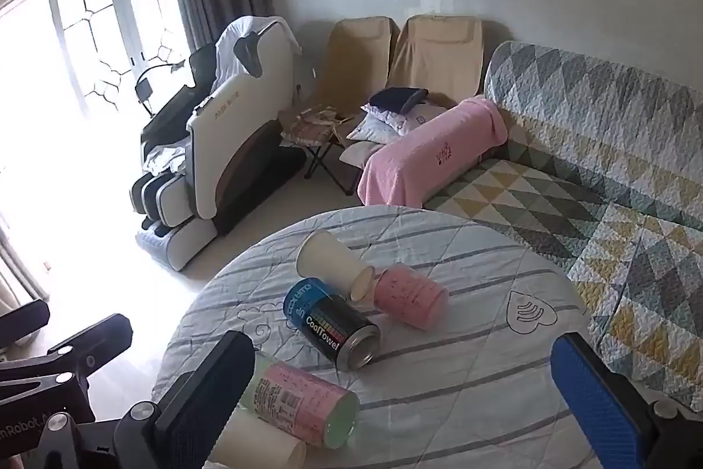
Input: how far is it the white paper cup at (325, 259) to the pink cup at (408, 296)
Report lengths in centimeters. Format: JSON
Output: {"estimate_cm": 12.5}
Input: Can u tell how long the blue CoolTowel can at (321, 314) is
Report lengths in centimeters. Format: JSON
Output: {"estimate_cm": 12.3}
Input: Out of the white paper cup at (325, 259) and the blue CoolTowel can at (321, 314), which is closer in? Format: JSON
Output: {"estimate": "blue CoolTowel can"}
